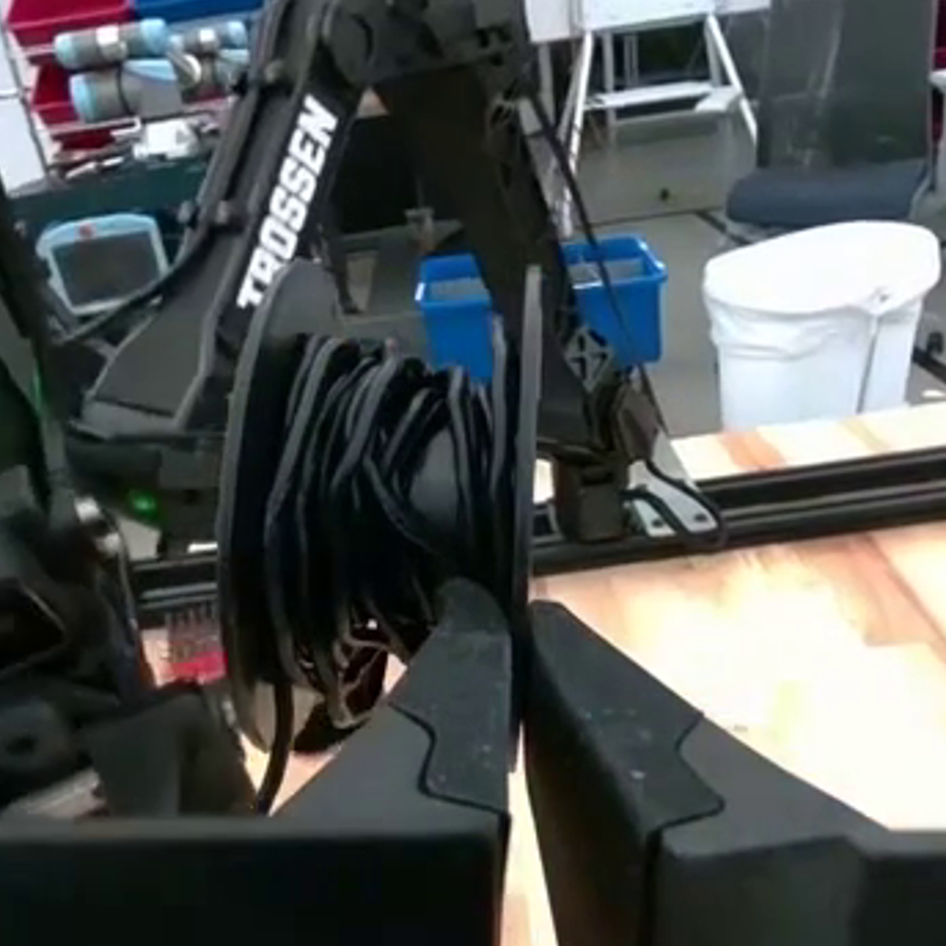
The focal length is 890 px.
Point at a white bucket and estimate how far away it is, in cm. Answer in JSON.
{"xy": [815, 295], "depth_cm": 159.6}
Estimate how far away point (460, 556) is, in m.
0.121
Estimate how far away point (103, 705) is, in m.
0.241
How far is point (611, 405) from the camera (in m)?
0.603
